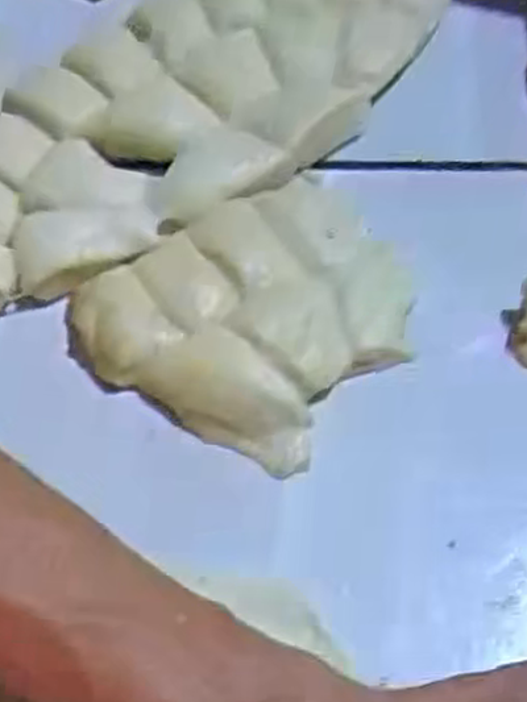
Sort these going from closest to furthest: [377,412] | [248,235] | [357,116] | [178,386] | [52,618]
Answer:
[52,618]
[178,386]
[248,235]
[357,116]
[377,412]

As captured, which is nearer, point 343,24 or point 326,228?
point 326,228

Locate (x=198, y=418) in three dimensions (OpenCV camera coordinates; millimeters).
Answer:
(-25, 26, 353)

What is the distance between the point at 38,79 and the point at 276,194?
129 millimetres

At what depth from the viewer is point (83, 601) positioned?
9.12 inches

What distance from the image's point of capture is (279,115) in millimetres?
422

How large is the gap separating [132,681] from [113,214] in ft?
0.743

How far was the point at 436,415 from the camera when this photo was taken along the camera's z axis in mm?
483

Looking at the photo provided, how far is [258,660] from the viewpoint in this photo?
241mm

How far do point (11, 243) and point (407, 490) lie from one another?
243mm

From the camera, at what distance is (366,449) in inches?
19.60

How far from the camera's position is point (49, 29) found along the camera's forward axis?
0.466m

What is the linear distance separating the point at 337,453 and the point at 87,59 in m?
0.233

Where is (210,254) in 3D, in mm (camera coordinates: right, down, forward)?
(-22, -39, 385)

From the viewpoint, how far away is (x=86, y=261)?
0.385 m

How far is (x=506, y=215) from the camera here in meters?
0.419

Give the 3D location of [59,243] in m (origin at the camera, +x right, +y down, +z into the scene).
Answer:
(-0.084, -0.044, 0.389)

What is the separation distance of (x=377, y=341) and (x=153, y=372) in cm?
8.8

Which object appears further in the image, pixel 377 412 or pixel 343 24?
pixel 377 412

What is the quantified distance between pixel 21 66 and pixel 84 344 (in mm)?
162

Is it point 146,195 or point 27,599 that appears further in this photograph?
point 146,195

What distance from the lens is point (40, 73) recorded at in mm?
444

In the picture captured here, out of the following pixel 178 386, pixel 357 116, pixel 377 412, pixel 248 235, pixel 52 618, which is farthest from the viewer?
pixel 377 412
